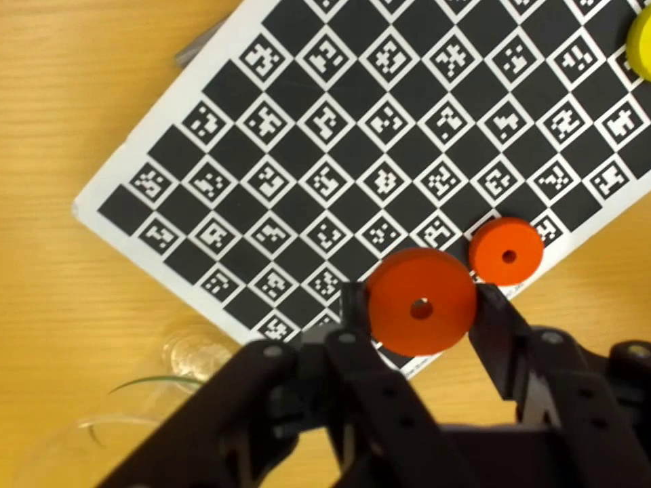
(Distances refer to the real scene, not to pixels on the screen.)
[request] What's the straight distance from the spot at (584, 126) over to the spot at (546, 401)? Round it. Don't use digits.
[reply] Eighteen centimetres
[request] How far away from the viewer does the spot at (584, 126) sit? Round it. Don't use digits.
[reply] Twenty-four centimetres
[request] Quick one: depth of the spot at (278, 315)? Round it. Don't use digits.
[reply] Twenty-seven centimetres
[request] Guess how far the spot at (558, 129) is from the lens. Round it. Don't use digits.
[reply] Twenty-four centimetres
